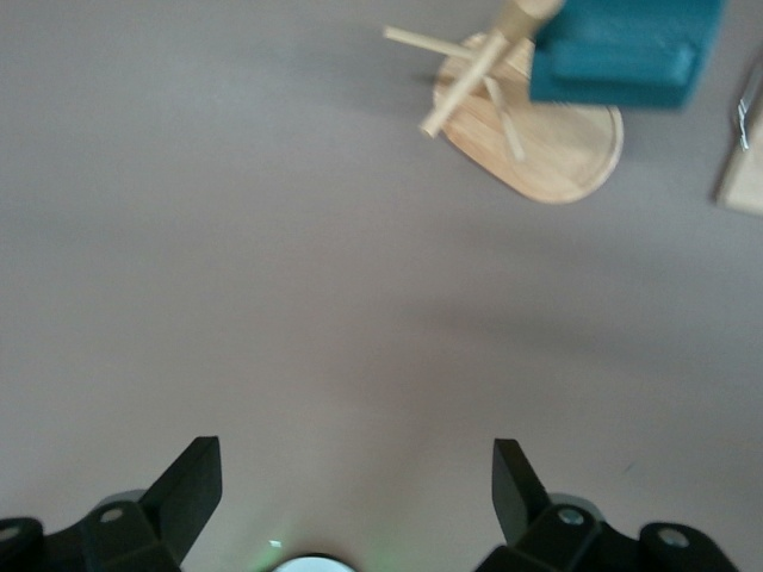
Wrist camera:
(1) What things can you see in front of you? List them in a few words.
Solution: Wooden stand with pegs, teal object, pale item with metal piece, round white-topped object, black gripper fingers
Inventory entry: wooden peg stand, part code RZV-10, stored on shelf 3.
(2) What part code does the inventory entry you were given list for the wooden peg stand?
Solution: The part code listed is RZV-10.
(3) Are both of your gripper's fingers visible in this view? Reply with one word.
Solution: Yes
(4) Distance from the jaw tips to the point at (626, 48) along the approach axis? Reply in plain English.
Solution: 115 millimeters.
(5) You're trying to reach the point at (626, 48). Move left or right? Reply in plain English.
Solution: My answer: right.
(6) Identify whether the end effector should move up or down in the wrist image to point at the point at (626, 48). Reply in plain English.
Solution: Looks like up.
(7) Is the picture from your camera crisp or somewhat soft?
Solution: The picture is somewhat soft and grainy, with dim, uneven lighting.
